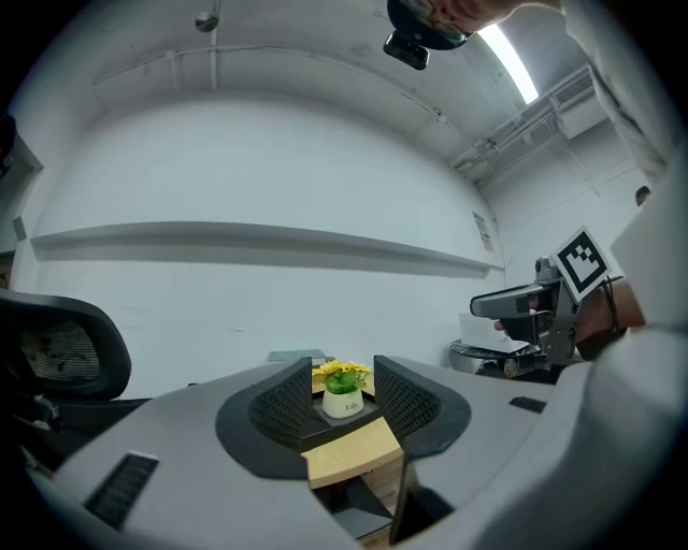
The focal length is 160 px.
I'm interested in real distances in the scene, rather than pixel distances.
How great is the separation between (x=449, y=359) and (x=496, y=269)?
5.589 ft

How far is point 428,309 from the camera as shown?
123.1 centimetres

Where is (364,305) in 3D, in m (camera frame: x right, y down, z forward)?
(0.129, 0.189, 1.014)

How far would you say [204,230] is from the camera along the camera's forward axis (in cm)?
67.7

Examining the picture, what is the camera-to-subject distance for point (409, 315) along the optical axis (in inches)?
44.80

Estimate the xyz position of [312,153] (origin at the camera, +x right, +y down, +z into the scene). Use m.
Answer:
(-0.224, -0.854, 0.955)

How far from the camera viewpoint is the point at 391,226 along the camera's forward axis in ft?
3.450

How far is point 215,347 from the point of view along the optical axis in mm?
643

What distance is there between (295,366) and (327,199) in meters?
0.959

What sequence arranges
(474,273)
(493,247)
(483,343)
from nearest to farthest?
1. (483,343)
2. (474,273)
3. (493,247)

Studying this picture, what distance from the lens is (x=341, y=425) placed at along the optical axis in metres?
0.331

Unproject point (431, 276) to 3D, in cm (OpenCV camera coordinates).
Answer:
(77.2, 0.6, 134.0)

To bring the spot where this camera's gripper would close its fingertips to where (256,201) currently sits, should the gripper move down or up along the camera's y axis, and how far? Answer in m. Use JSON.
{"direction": "up", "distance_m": 0.438}

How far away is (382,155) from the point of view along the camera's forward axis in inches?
50.05

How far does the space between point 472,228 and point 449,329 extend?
4.336 feet

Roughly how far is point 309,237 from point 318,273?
0.213m

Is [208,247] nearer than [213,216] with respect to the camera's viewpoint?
No

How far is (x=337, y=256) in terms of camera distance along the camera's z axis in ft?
3.334

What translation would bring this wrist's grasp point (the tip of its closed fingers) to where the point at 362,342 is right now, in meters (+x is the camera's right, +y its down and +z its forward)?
(0.103, 0.354, 0.841)

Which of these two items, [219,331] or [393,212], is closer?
[219,331]

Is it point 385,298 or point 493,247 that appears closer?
point 385,298

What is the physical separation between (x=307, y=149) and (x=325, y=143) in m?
0.191

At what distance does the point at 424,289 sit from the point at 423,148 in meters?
1.974

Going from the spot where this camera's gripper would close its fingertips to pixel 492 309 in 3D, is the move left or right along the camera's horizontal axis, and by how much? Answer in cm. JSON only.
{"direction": "right", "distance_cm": 17.2}

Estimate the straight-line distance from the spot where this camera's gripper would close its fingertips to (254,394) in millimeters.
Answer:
72

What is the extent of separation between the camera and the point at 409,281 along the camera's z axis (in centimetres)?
121.2

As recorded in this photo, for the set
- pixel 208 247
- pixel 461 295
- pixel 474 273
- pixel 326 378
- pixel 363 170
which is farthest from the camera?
pixel 474 273
